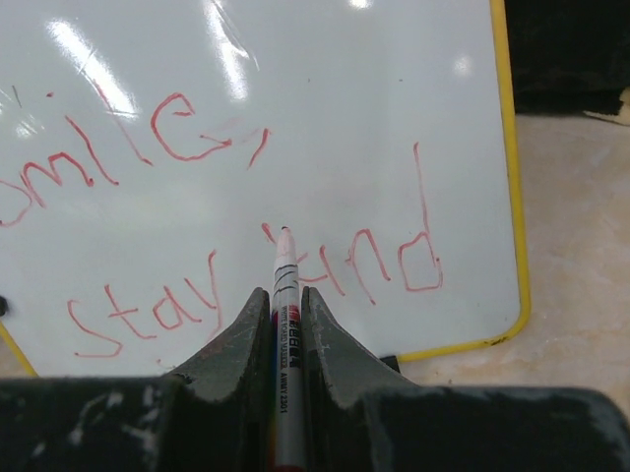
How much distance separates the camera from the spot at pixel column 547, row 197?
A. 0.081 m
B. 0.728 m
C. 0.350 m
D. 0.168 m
C
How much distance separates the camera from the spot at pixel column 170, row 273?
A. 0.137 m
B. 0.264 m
B
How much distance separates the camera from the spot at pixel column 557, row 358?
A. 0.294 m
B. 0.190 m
A
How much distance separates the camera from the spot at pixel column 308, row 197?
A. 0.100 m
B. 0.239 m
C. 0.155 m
B
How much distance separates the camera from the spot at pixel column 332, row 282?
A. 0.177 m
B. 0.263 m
B
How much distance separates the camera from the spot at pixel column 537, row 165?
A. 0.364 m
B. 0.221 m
A
